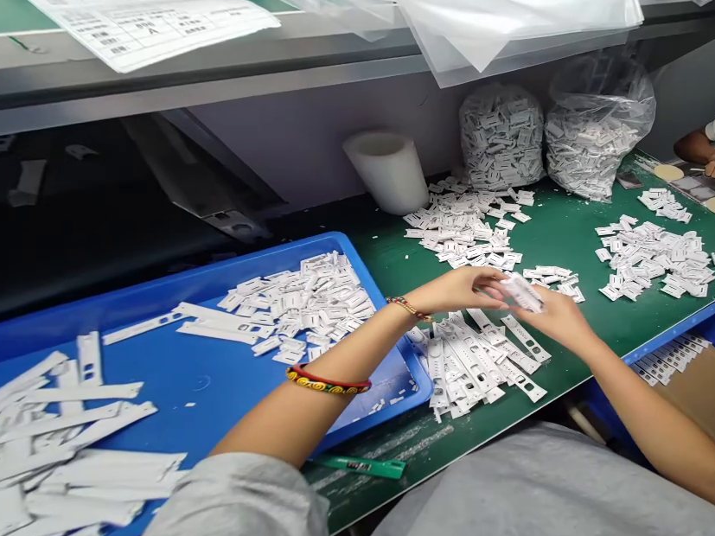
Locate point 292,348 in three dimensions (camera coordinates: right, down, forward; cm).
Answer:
(-8.8, 16.0, 51.7)

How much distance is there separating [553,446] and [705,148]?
107.0 centimetres

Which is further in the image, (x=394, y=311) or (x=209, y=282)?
(x=209, y=282)

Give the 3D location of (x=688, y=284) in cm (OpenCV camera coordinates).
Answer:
(55.2, 3.3, 30.9)

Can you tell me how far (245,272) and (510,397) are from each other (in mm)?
533

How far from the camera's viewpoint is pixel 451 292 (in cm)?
28.7

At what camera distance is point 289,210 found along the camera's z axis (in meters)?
0.726

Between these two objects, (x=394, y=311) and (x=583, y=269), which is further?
(x=583, y=269)

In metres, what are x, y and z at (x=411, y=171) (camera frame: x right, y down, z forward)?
(0.090, -0.234, 0.550)

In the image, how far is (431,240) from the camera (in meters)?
0.555

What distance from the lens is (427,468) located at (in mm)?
346

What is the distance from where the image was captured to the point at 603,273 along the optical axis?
391 millimetres

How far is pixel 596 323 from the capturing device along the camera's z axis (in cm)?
34.7

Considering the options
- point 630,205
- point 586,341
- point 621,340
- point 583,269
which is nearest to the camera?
point 586,341

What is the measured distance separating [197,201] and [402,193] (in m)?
0.282

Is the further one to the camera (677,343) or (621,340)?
(677,343)

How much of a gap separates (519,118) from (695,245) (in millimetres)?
452

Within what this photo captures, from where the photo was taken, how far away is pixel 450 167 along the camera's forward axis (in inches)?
26.56

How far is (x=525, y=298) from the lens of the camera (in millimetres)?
297

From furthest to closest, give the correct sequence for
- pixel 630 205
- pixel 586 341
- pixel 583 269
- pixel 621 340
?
pixel 630 205
pixel 583 269
pixel 621 340
pixel 586 341

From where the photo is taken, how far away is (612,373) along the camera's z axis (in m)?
0.212

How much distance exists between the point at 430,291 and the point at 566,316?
0.162m

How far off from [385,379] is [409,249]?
0.305 metres
